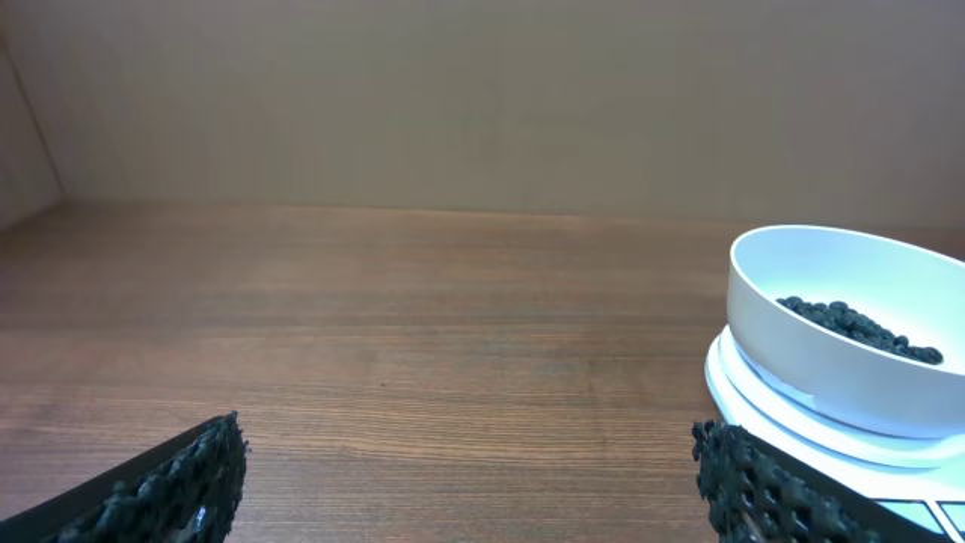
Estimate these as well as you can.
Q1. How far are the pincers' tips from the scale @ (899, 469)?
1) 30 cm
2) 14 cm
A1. 1

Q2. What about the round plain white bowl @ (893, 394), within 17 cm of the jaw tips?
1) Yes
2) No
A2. 2

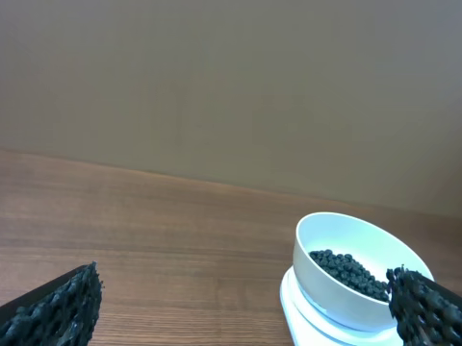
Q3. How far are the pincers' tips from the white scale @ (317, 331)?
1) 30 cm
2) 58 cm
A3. 1

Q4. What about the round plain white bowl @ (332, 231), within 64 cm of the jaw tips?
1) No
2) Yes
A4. 2

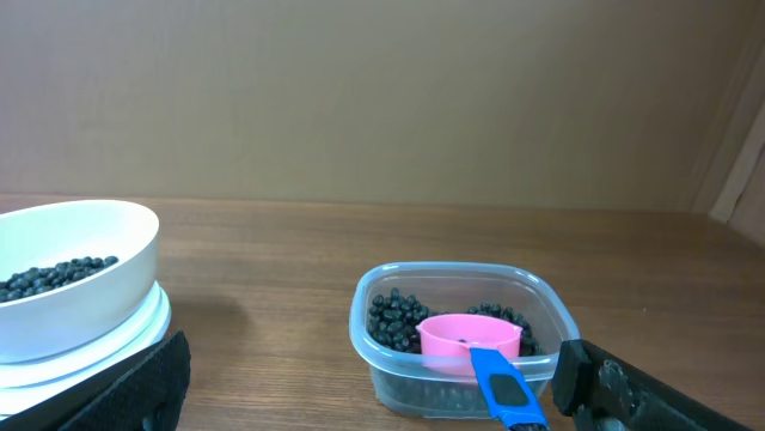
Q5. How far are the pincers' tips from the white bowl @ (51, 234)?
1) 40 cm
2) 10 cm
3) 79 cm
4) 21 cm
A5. 1

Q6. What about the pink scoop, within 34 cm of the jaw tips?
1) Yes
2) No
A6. 1

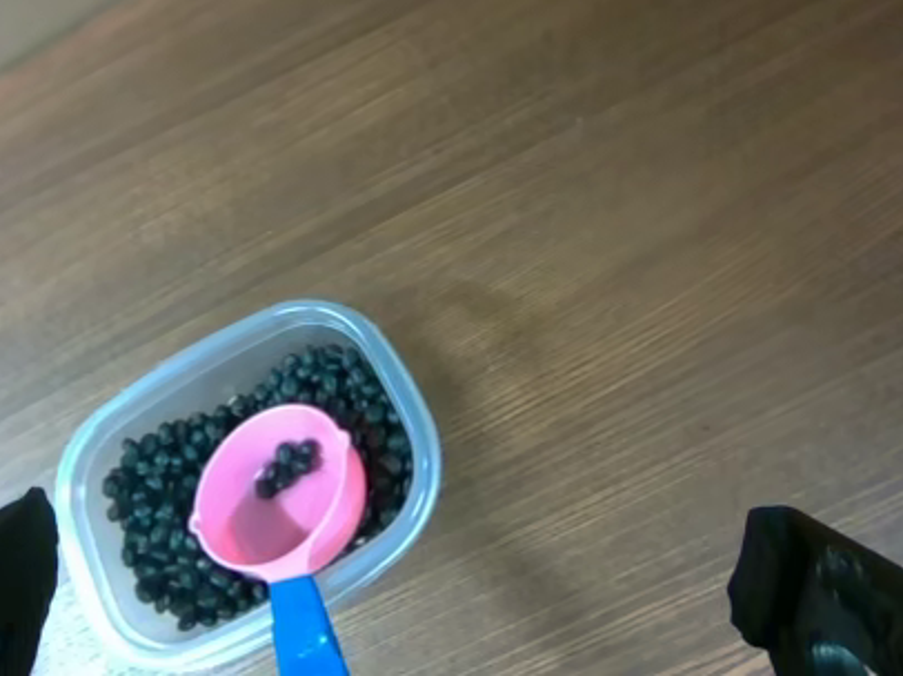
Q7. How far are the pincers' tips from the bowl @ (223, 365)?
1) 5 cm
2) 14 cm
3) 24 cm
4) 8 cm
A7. 3

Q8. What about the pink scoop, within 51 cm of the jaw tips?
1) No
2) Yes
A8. 2

